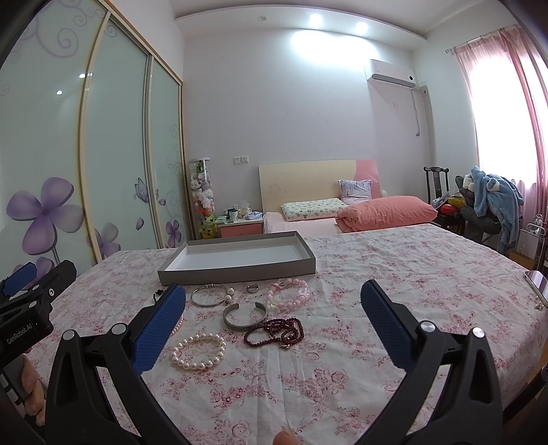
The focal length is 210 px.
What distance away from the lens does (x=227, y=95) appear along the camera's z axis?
7.038ft

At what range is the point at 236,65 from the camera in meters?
2.058

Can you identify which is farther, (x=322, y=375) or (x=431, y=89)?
(x=431, y=89)

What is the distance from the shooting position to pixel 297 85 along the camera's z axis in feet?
7.103

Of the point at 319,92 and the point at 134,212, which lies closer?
the point at 134,212

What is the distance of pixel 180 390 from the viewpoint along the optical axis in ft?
0.501

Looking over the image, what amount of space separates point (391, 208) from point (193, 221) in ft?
6.869

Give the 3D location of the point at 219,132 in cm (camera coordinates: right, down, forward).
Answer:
(-62.9, -103.9, 224.0)

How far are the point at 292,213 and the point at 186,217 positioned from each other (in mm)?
1212

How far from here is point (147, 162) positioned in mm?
1438

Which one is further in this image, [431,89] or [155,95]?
[431,89]

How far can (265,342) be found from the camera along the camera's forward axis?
0.758ft

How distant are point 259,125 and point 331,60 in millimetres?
1364

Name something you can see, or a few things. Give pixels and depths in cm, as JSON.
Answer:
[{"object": "bed", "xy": [394, 274], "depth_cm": 35.0}]

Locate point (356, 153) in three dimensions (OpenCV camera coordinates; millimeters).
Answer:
(1018, -852, 2381)

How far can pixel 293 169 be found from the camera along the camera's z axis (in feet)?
7.634

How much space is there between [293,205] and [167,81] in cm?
195.2

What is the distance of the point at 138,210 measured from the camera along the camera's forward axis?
1332 millimetres
